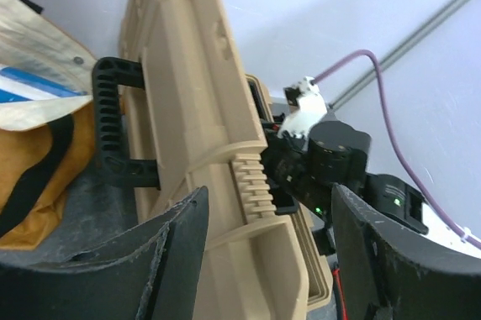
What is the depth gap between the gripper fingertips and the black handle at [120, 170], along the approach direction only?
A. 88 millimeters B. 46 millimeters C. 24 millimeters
A
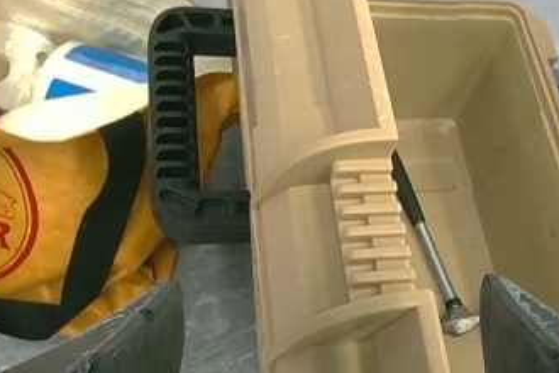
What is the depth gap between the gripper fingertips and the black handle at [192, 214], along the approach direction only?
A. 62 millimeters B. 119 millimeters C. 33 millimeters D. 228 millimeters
B
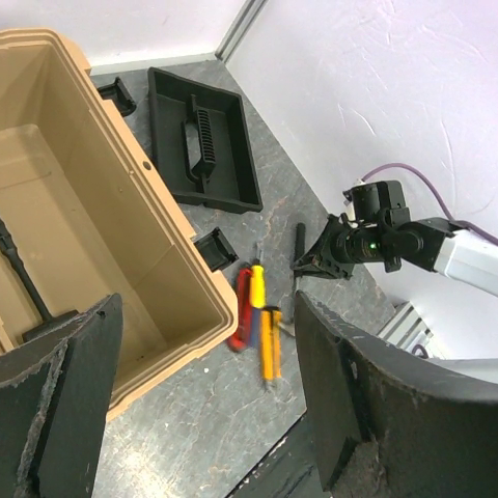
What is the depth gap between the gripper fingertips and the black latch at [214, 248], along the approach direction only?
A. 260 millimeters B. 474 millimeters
A
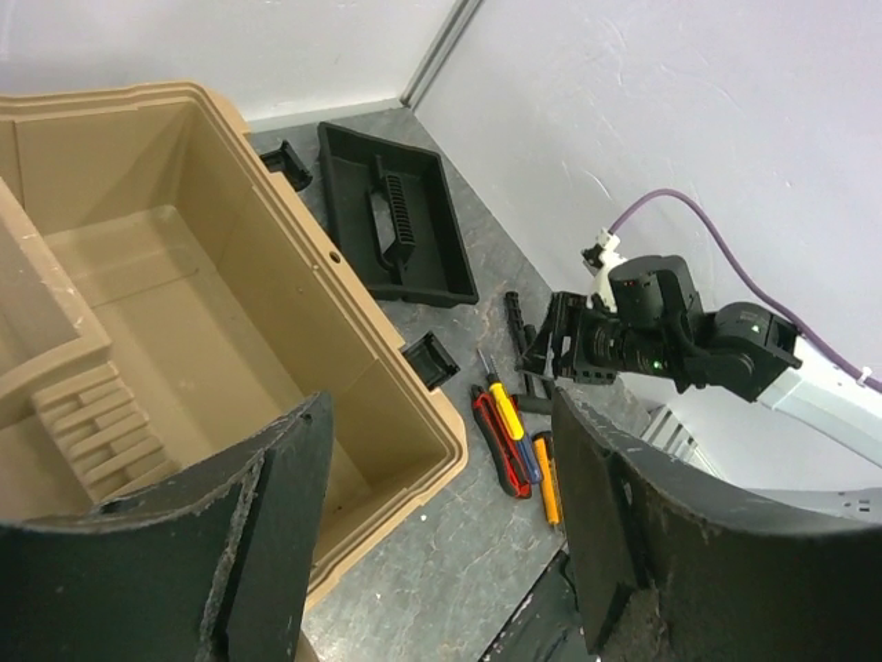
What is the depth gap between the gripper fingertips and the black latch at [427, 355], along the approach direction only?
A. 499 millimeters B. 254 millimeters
B
